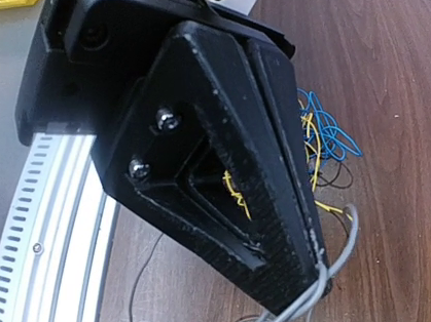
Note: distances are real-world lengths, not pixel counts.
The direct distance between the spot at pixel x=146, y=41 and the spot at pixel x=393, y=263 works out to 0.289 meters.
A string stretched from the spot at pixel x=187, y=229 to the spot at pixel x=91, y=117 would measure 0.047 meters.
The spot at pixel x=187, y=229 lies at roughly 0.101 meters from the camera.
